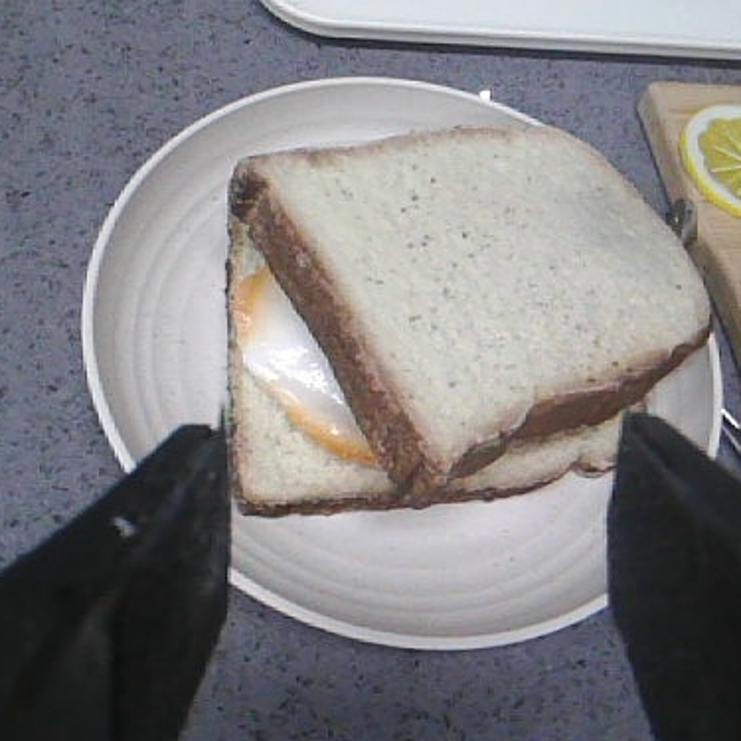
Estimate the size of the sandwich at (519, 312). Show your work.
Real size ~ 15.0 cm
Opposite edges: (230, 330), (707, 301)
Apparent size = sqrt((707 - 230)**2 + (330 - 301)**2) = 478 px
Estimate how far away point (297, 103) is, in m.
0.342
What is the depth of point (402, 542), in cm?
28.3
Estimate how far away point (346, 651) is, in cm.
26.5
